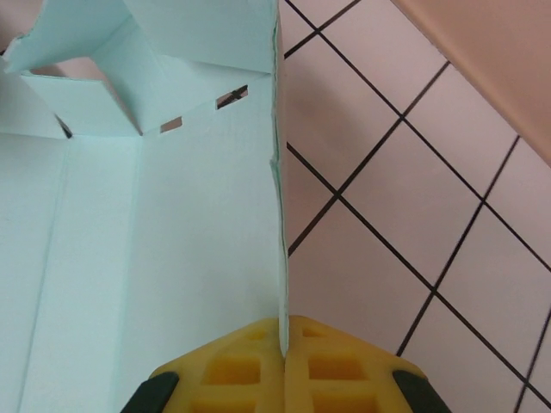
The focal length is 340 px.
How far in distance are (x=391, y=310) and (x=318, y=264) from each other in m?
0.061

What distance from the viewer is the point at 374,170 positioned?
0.845ft

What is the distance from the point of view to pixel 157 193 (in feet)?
0.577

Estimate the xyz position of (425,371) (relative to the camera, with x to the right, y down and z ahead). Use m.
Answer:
(0.101, 0.108, 0.226)

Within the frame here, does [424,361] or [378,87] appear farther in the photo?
[378,87]

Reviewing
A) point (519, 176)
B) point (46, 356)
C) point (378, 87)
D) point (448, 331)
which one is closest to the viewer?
point (46, 356)

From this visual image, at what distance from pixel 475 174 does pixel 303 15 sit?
199 millimetres

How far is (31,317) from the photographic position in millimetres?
160

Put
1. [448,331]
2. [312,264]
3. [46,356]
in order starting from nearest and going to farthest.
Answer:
[46,356] < [312,264] < [448,331]

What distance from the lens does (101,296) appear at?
16.6cm

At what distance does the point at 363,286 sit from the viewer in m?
0.228

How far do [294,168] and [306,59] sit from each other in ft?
0.309

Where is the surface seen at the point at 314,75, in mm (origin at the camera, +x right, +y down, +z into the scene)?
(31, -105, 264)

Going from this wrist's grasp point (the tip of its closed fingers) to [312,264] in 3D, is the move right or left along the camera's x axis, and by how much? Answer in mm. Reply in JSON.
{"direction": "right", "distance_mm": 22}

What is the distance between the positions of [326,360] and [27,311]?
6.22 inches

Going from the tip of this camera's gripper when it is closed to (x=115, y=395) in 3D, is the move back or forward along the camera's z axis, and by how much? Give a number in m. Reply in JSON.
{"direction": "forward", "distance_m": 0.061}

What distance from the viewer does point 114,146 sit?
0.185 metres

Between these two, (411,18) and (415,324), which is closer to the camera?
(415,324)

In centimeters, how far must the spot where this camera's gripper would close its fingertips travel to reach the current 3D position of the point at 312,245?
13.3

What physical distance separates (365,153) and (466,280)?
4.89 inches

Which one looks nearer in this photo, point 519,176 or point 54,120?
point 54,120

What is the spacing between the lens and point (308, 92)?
257mm

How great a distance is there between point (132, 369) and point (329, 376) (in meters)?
0.119

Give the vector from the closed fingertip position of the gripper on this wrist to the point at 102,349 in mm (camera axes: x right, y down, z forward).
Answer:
(-84, 32, 67)

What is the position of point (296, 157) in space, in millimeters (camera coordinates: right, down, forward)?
(15, -37, 239)

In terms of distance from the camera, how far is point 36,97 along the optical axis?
0.557 ft

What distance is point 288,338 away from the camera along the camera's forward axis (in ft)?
0.251
